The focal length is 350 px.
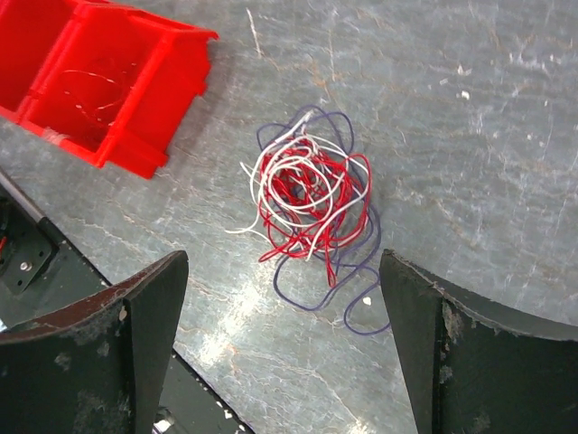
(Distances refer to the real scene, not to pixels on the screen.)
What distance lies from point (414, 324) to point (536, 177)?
0.811 feet

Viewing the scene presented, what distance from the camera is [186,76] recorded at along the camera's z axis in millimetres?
359

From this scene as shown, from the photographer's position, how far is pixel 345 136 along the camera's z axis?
13.20 inches

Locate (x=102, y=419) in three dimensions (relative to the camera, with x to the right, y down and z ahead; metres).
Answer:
(-0.043, 0.047, 0.081)

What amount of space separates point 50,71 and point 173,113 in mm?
125

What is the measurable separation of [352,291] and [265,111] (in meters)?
0.199

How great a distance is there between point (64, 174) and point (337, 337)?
0.366m

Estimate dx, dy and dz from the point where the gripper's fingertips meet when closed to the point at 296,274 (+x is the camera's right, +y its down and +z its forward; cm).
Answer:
(1.1, 3.3, 17.2)

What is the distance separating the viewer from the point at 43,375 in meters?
0.061

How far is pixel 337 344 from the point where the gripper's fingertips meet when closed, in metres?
0.180

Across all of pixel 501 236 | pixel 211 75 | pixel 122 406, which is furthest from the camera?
pixel 211 75

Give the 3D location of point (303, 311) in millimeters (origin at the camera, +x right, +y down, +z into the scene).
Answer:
(15, 83, 312)

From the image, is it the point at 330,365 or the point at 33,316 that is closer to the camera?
the point at 330,365

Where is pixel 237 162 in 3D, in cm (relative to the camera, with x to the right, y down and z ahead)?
(-5.1, -5.6, 36.0)

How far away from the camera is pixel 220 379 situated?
31.9 centimetres

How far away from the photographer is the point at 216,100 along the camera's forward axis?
1.257ft

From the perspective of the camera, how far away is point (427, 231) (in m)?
0.299

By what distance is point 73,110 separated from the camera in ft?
1.228

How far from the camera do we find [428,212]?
0.989ft

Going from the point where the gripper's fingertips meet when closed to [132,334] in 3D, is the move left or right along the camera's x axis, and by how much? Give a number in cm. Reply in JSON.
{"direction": "left", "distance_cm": 4.0}

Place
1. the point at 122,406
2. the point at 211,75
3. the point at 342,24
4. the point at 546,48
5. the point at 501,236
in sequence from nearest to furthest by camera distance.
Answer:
the point at 122,406 < the point at 501,236 < the point at 546,48 < the point at 342,24 < the point at 211,75

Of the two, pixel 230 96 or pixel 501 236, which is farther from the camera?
pixel 230 96

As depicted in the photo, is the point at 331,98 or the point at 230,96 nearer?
the point at 331,98

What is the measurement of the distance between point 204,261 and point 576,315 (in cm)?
31.0

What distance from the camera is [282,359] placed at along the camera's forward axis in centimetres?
30.9

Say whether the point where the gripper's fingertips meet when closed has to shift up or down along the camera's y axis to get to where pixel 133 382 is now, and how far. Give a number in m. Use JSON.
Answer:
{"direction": "down", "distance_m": 0.027}

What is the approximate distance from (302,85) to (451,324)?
317 millimetres
